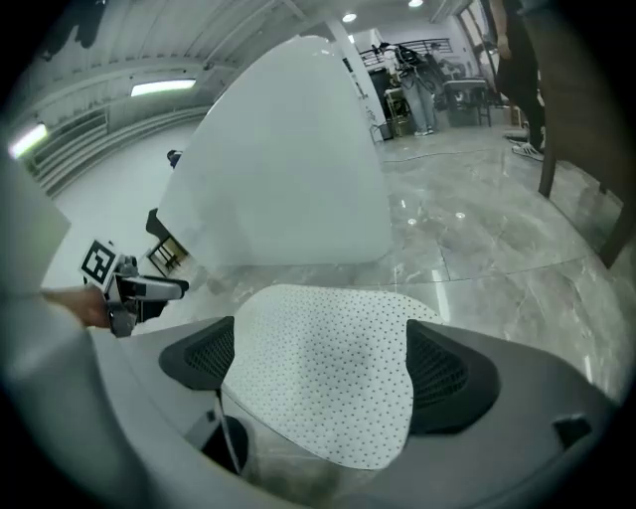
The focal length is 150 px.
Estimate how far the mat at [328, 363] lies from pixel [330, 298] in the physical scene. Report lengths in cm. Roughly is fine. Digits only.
17
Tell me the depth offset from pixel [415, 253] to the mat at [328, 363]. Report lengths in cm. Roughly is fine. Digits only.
-12
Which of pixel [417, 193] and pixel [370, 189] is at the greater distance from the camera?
pixel [417, 193]
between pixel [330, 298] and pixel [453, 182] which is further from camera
pixel [453, 182]
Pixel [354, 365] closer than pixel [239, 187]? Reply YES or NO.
YES
